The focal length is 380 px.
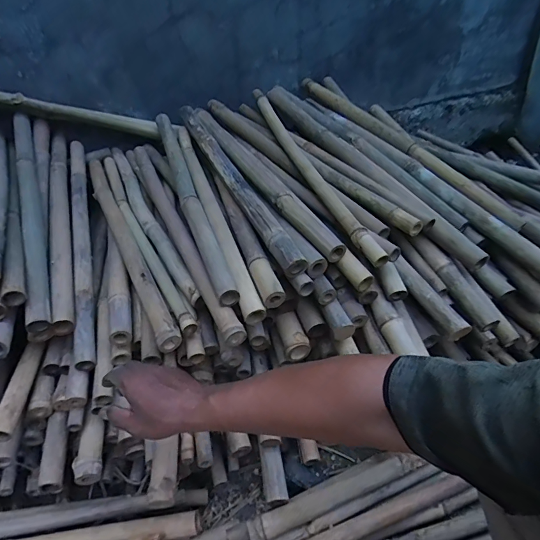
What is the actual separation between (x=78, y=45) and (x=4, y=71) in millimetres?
185

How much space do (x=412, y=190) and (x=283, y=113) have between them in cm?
34.0

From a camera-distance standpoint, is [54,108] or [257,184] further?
[54,108]

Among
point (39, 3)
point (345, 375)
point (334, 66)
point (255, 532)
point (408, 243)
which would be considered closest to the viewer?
point (345, 375)

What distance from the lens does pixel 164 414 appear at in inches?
16.88

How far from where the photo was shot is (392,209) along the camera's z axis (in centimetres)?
65.7

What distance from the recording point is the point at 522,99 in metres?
1.083

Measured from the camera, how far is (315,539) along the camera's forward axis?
59.2 centimetres

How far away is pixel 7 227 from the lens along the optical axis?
0.664 meters

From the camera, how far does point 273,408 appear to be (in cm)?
38.2

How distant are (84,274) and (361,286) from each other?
500 millimetres

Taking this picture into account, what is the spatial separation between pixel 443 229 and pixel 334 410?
44.5cm

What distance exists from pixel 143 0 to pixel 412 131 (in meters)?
0.774

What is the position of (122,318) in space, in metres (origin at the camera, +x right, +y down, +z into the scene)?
(-0.243, 0.079, 0.624)

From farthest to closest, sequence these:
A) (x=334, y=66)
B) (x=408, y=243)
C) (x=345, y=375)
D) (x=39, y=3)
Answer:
1. (x=334, y=66)
2. (x=39, y=3)
3. (x=408, y=243)
4. (x=345, y=375)

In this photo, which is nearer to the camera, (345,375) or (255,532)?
(345,375)

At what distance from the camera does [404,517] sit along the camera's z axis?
0.607 m

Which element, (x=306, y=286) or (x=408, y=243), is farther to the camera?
(x=408, y=243)

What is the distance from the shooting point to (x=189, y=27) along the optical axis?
885mm

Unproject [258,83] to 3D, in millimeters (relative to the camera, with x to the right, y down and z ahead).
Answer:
(-29, -476, 970)

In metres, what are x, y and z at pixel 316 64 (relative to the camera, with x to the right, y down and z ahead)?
(0.121, -0.528, 0.975)

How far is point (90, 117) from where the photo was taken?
3.048ft

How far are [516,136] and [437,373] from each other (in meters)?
1.275
